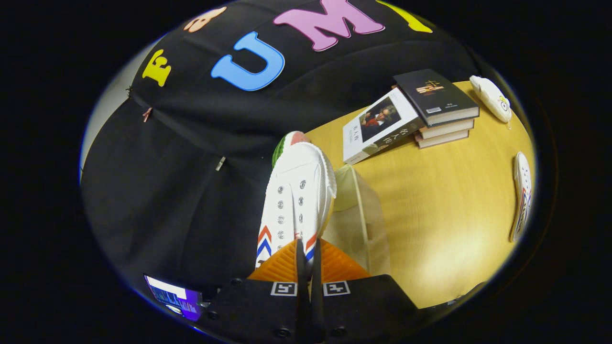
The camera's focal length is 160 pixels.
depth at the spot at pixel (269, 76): 57.7 cm
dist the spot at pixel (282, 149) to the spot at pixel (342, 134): 25.5 cm
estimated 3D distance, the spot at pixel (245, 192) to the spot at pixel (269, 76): 90.5 cm
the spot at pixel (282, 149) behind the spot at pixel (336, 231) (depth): 17.1 cm
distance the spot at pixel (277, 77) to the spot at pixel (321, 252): 79.0 cm
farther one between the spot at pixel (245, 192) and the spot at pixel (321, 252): the spot at pixel (245, 192)
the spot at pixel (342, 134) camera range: 62.0 cm
